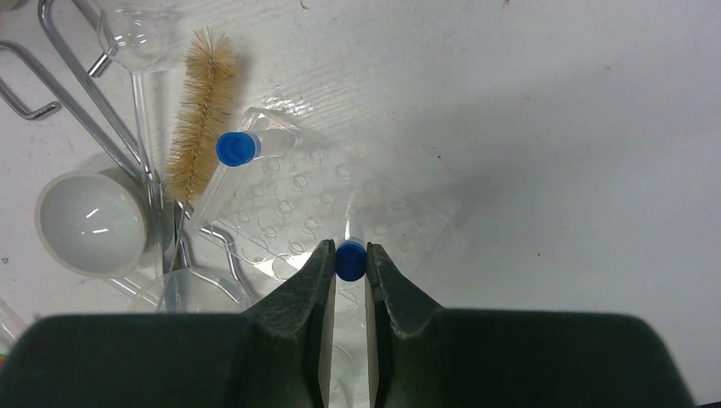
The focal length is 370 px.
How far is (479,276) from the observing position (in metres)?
0.23

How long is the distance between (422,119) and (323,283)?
5.65 inches

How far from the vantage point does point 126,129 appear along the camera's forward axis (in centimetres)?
22.3

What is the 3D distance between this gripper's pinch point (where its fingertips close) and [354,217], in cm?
8.0

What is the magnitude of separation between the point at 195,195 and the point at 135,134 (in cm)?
5.2

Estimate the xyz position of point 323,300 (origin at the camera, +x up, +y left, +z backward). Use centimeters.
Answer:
(-2.3, 0.8, -8.8)

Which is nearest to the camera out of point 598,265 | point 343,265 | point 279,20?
point 343,265

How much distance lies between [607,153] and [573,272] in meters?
0.07

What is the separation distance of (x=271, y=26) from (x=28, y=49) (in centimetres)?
14.6

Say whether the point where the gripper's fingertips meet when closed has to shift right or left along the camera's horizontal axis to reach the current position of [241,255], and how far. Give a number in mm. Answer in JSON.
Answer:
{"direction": "left", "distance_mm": 72}

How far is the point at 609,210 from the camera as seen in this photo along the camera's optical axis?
0.724 ft

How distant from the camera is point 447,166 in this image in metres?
0.22

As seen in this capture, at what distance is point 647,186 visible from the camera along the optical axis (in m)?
0.22

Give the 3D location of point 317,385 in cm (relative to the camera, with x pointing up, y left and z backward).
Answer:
(-3.6, 0.8, -7.2)

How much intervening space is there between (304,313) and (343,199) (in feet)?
0.50

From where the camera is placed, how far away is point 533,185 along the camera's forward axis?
22.0 cm

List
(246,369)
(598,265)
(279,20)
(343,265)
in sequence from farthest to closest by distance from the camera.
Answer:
(598,265) > (279,20) > (343,265) > (246,369)

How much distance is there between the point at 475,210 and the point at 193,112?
0.586ft

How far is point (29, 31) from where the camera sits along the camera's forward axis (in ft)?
0.70

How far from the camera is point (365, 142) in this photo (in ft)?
0.72

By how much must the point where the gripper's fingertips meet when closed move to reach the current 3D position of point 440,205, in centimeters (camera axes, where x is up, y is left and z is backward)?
(1.7, -5.3, -7.5)

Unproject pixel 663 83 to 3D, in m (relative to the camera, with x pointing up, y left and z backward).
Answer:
(0.067, -0.172, -0.205)

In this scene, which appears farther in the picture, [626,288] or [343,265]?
[626,288]

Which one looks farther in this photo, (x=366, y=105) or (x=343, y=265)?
(x=366, y=105)

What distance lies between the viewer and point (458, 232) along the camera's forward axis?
0.747 ft

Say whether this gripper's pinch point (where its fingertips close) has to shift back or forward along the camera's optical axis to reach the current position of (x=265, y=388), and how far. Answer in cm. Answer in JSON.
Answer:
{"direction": "back", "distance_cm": 10.4}

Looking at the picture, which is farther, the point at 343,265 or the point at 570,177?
the point at 570,177
